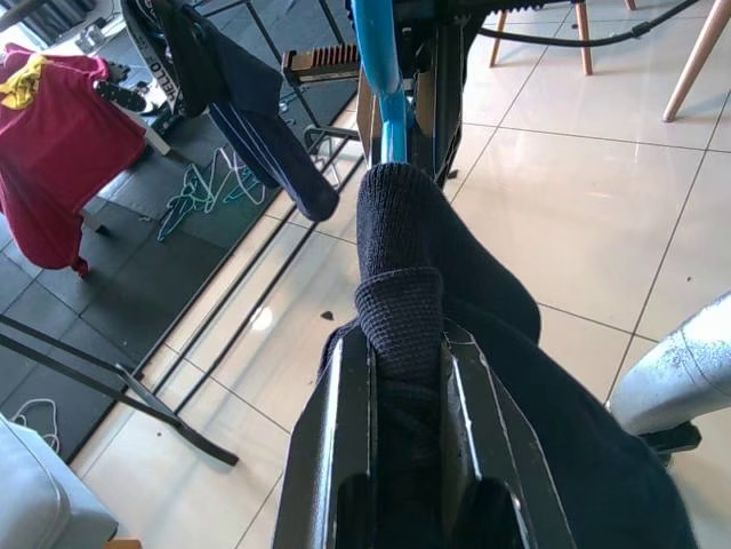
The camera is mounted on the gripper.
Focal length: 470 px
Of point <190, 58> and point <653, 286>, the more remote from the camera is point <653, 286>.
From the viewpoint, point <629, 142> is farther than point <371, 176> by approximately 1180 millimetres.
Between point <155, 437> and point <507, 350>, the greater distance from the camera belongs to point <155, 437>.
